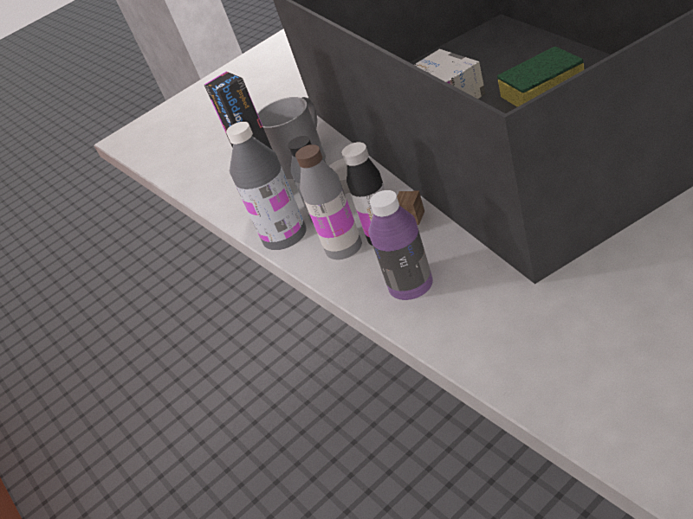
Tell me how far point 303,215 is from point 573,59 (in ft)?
1.50

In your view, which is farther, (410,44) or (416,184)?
(410,44)

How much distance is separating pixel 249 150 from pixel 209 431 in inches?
40.80

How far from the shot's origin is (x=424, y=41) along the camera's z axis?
1339mm

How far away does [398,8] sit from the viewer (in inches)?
50.56

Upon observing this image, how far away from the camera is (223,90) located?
99.9 cm

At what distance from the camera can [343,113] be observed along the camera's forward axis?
3.816 ft

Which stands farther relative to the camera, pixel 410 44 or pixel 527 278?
pixel 410 44

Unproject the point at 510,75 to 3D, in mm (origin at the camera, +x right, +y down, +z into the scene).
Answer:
(244, -273, 1132)

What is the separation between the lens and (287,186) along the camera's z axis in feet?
3.30

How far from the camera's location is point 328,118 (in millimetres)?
1247

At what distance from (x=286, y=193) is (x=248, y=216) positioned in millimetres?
141

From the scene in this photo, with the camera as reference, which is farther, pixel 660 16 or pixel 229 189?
pixel 229 189

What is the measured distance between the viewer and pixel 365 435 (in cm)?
167.3

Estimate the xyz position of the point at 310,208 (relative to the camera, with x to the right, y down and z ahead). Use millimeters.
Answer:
(-44, -64, 942)

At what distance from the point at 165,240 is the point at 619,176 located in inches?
74.62

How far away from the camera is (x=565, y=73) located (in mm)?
1107
